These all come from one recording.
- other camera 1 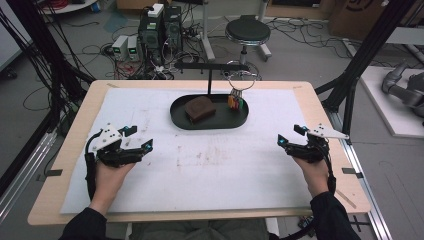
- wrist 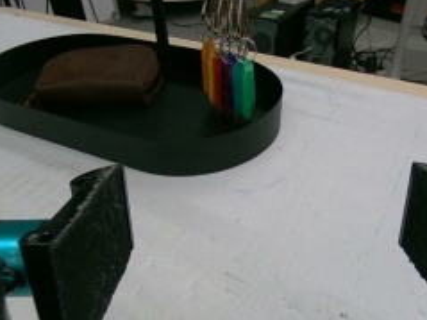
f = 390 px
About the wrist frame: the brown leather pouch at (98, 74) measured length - 107 millimeters
